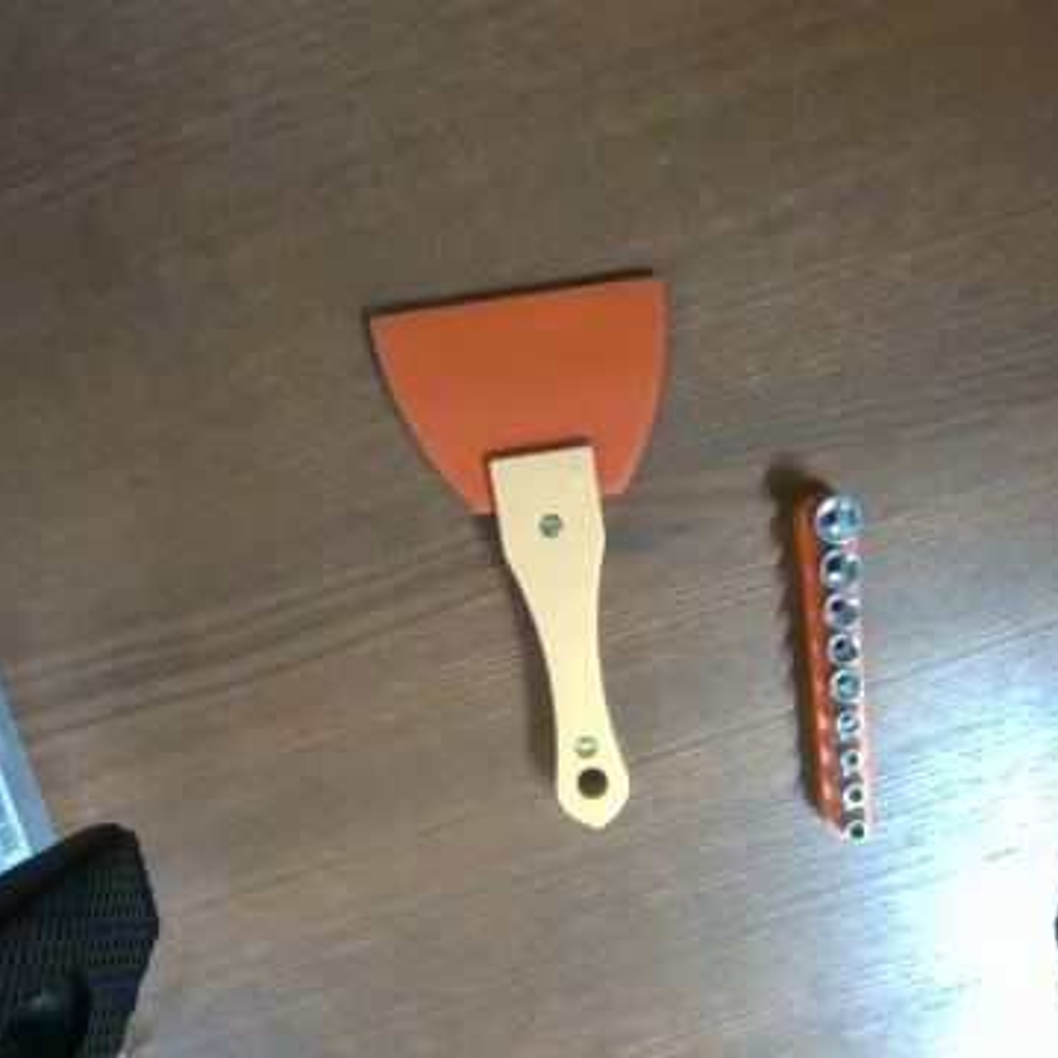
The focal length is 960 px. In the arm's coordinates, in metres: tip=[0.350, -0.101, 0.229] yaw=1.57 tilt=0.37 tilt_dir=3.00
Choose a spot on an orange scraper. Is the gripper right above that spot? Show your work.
Orange scraper: at (524, 371)
Spot straight below the gripper: (564, 586)
Offset right in the image ≈ -0.013 m
Offset up in the image ≈ 0.072 m
Image right, in the arm's axes = (cos(yaw), sin(yaw)) = (cos(1.57), sin(1.57)) = (0.001, 1.000)
Image up, in the arm's axes = (-sin(yaw), cos(yaw)) = (-1.000, 0.001)
Move = offset right × image right + offset up × image up = -0.013 × (0.001, 1.000) + 0.072 × (-1.000, 0.001) = (-0.072, -0.013) m
Target = tip + move = (0.350, -0.101) + (-0.072, -0.013) = (0.278, -0.114) m
Length of the move = √((-0.072)² + (-0.013)²) = 0.073 m
Lined up (within 0.02 m)? 0.073 ≥ 0.02, so no
